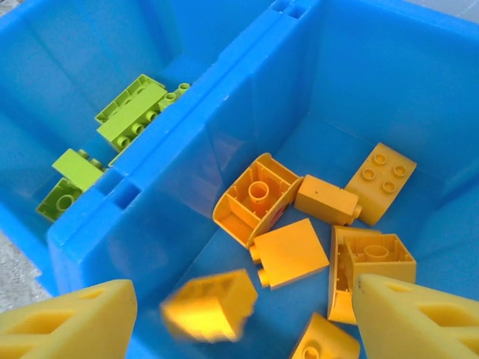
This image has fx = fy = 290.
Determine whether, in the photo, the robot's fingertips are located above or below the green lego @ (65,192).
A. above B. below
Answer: B
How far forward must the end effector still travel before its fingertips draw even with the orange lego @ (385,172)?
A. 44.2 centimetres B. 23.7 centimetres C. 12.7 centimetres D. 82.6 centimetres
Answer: C
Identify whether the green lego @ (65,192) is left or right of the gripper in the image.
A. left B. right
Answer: A
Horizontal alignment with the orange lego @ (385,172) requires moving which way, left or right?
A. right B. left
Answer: A
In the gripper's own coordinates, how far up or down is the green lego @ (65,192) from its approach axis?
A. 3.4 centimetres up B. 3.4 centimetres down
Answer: B
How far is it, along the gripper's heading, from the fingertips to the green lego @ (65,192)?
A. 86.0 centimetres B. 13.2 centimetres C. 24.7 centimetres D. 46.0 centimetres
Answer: B
